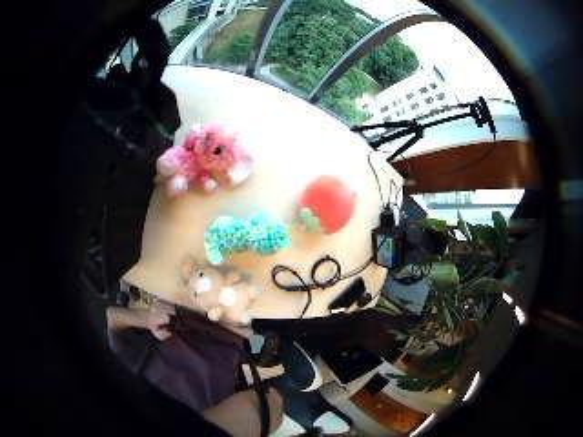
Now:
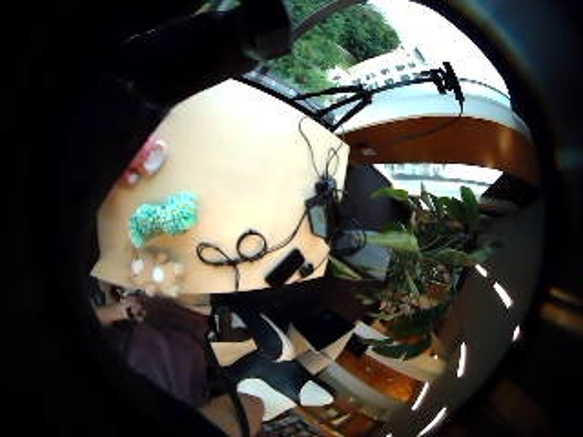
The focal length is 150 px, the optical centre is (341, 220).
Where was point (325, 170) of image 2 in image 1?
[388, 200]
